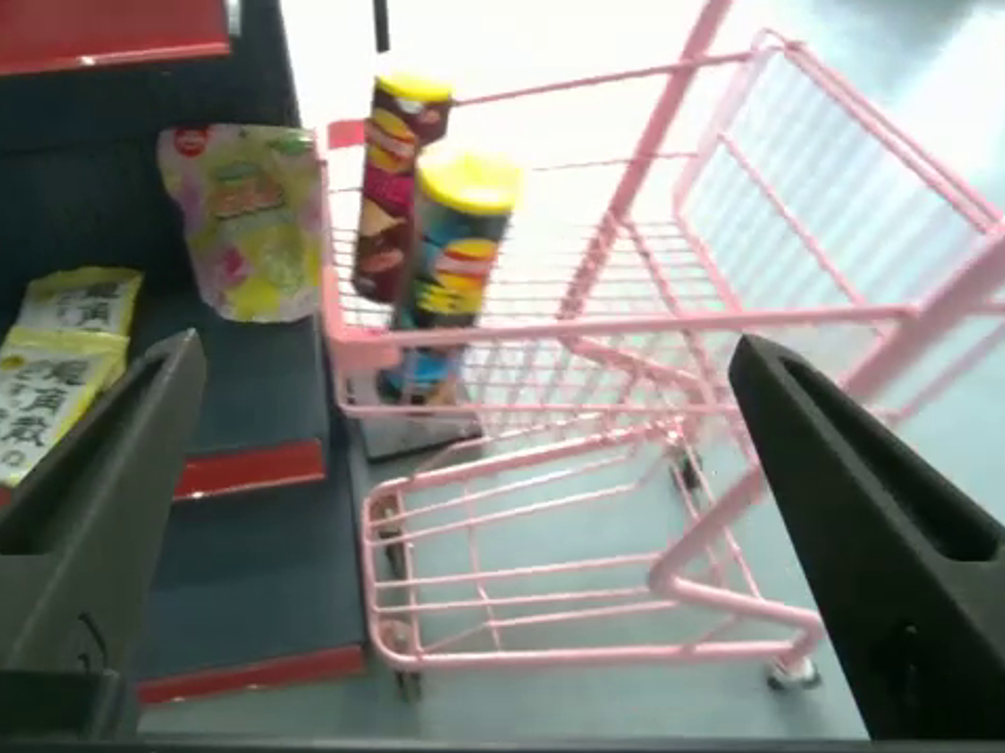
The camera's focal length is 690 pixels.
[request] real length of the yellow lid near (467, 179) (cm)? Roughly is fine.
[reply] 6
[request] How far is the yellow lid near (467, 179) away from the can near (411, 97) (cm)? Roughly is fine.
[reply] 13
